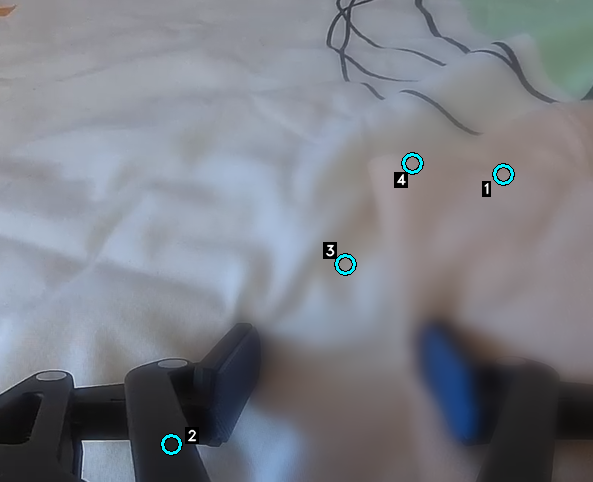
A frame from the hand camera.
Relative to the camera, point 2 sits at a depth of 77mm.
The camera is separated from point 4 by 172mm.
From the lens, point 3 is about 162mm away.
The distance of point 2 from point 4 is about 122mm.
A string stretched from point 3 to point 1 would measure 59mm.
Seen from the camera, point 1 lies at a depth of 167mm.
